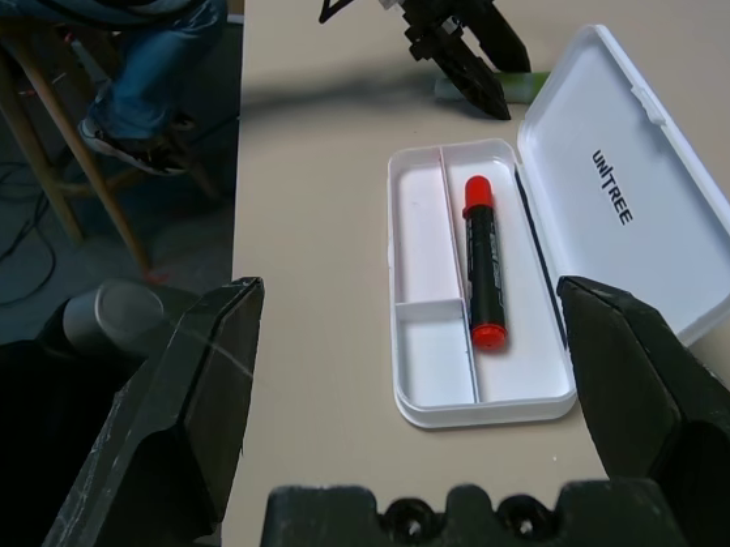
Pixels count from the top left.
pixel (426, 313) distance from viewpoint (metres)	0.275
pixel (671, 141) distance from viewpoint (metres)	0.209
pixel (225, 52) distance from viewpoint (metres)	2.018
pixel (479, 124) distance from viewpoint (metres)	0.388
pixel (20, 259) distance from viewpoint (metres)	1.554
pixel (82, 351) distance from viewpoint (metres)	0.454
